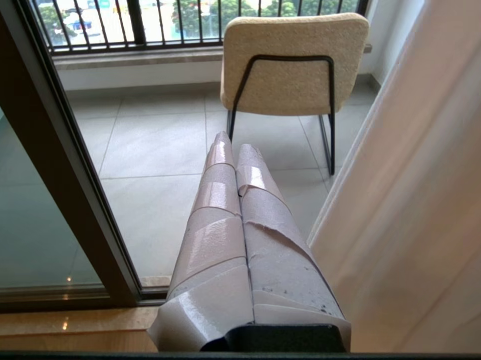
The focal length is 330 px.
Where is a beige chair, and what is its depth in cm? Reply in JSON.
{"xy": [294, 65], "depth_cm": 128.0}
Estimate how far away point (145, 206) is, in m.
1.597
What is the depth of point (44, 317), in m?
1.186
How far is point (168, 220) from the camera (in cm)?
153.0
